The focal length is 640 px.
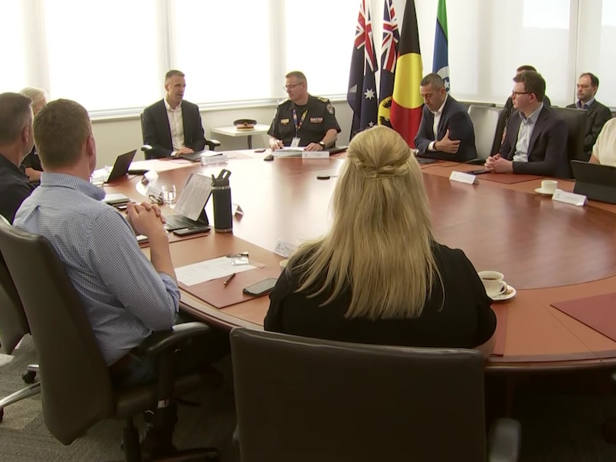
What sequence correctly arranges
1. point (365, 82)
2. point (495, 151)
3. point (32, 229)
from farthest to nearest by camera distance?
point (365, 82)
point (495, 151)
point (32, 229)

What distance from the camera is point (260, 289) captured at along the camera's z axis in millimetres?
2006

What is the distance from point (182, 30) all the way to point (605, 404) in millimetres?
5232

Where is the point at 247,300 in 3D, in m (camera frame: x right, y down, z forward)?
(-0.18, 0.21, 1.97)

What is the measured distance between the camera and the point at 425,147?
4691 millimetres

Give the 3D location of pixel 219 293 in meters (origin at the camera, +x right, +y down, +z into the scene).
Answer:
(-0.28, 0.20, 2.03)

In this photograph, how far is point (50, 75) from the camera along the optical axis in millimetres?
5631

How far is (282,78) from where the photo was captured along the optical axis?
719 cm

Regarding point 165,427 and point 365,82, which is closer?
point 165,427

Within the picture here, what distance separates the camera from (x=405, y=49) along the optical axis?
6.50 m

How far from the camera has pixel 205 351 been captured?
6.76 feet

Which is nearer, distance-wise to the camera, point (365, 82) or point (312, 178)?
point (312, 178)

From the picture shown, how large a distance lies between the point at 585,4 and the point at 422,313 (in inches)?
201

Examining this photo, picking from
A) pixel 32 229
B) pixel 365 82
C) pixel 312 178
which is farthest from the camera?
pixel 365 82

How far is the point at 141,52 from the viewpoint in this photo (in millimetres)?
6145

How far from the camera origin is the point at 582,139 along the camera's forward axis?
12.5 ft

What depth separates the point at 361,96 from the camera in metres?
7.13

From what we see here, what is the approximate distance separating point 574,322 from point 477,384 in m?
0.78

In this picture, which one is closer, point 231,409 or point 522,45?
point 231,409

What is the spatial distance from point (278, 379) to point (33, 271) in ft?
2.71

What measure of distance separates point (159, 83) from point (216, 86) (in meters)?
0.65

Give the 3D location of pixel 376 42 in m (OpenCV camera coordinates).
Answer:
(0.83, -2.28, 7.77)

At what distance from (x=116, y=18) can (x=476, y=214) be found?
4.34 m
